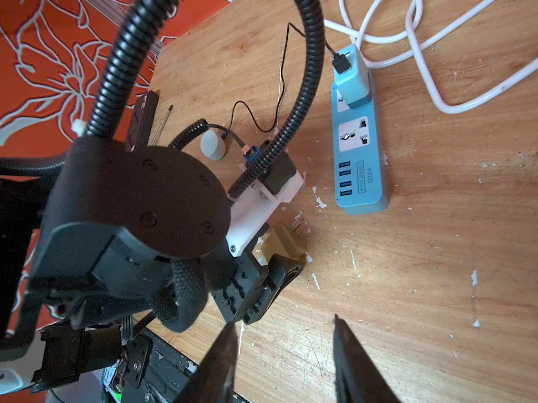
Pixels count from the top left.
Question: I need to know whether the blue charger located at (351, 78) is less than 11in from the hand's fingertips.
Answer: yes

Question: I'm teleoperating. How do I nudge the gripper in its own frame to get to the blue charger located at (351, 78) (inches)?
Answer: right: 2.4in / up: 3.4in / forward: 7.5in

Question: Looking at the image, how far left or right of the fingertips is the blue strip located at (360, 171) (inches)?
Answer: right: 3.0in

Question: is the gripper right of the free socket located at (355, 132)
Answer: no

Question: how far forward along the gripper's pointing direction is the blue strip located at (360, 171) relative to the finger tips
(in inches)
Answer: 6.7in

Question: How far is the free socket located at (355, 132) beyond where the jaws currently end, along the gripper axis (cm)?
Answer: 20.0cm

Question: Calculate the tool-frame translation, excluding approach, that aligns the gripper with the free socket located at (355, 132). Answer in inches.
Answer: right: 2.9in / up: 1.5in

